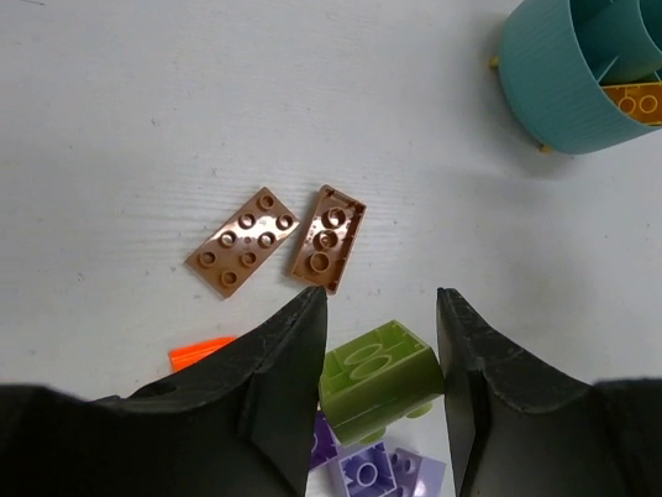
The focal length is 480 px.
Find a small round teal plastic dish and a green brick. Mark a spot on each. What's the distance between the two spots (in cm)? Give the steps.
Small round teal plastic dish: at (599, 25), depth: about 36.3 cm
Green brick: at (383, 375), depth: about 12.7 cm
Difference in the image plane: about 25.4 cm
Depth difference = 36.3 - 12.7 = 23.6 cm
Distance = sqrt(difference in the image plane^2 + depth difference^2) = sqrt(25.4^2 + 23.6^2) = 34.7 cm
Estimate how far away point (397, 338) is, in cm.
14.7
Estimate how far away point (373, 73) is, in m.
0.36
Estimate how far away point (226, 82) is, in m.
0.30
